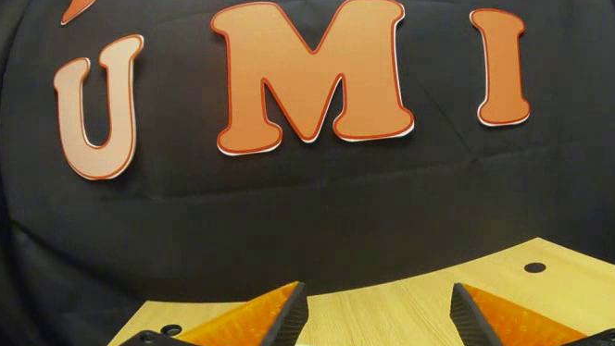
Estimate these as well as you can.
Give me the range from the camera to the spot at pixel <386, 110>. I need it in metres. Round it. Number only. 0.58
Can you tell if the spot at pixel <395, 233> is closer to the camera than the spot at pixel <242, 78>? No.
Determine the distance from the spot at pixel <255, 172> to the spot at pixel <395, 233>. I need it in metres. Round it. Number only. 0.35
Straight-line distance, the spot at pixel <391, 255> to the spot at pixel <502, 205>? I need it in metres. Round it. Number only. 0.33
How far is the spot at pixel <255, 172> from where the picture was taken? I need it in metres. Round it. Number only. 0.60
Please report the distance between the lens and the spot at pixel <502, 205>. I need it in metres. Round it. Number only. 0.65
